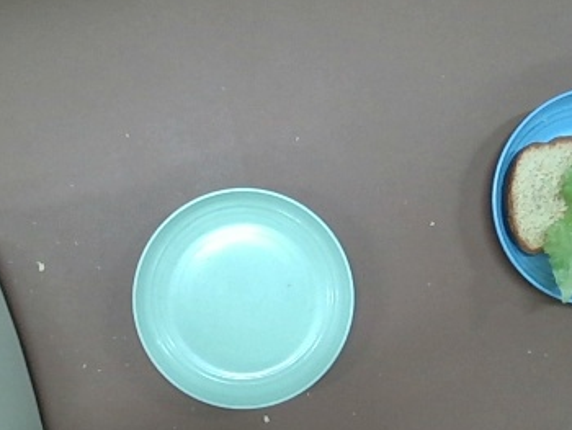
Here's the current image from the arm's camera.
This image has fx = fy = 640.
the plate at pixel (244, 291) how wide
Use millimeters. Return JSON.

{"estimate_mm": 199}

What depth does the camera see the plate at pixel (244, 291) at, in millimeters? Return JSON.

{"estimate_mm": 587}

